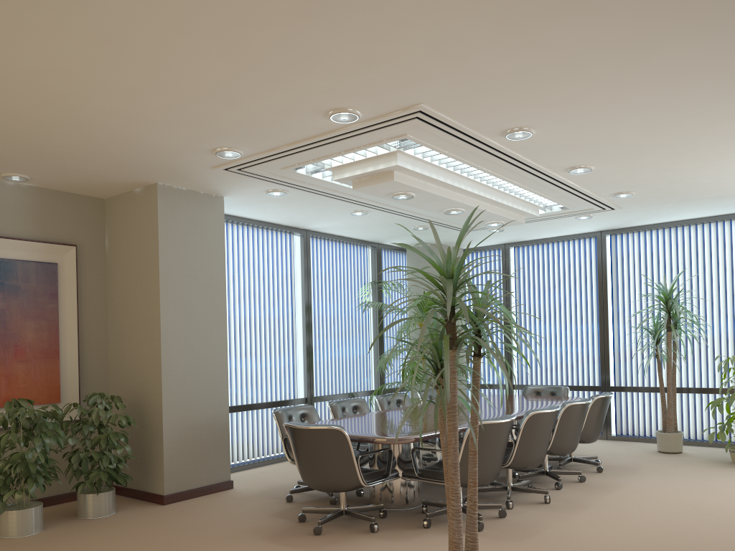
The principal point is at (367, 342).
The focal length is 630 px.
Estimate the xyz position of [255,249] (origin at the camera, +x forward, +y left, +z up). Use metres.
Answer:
(7.93, 1.41, 1.17)

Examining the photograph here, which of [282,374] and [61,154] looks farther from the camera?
[282,374]

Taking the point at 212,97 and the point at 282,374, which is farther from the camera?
the point at 282,374

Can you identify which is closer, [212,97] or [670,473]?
[212,97]

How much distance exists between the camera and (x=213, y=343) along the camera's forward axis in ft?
21.2

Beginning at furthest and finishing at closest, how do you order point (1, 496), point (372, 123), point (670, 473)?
point (670, 473), point (1, 496), point (372, 123)

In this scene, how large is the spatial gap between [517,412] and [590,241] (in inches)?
168

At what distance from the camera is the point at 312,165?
5.76 m

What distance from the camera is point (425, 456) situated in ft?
24.5

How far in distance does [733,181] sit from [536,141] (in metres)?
2.82

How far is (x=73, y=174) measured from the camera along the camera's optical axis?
5.64 meters

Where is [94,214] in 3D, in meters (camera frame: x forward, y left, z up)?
(6.46, 2.79, 1.31)

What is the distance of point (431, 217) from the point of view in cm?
792

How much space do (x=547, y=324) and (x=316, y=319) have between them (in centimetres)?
365

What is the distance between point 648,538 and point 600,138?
3.07 m

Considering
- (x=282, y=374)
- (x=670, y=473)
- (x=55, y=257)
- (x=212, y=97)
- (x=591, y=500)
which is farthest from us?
(x=282, y=374)

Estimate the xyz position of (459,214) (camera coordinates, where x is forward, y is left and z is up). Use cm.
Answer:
(675, -98, 137)

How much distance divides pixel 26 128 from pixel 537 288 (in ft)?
24.5

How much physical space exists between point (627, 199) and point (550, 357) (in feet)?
10.7

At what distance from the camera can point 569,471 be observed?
6.47 metres

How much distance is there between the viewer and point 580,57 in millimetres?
3574

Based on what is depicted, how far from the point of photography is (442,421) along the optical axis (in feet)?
9.83

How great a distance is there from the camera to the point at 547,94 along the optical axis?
410cm
